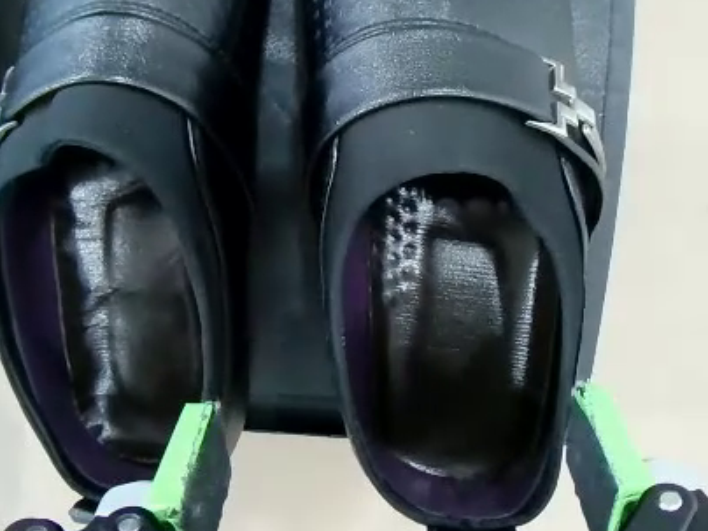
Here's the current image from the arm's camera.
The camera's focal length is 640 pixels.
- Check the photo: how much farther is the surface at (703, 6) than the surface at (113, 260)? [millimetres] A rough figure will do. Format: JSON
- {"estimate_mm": 117}
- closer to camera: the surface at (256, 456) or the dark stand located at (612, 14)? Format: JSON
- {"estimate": "dark stand located at (612, 14)"}
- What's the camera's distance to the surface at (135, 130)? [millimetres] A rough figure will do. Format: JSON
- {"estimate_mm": 138}
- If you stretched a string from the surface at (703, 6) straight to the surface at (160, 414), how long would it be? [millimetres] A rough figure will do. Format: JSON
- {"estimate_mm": 352}
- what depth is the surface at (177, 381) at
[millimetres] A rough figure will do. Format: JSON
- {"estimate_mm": 194}
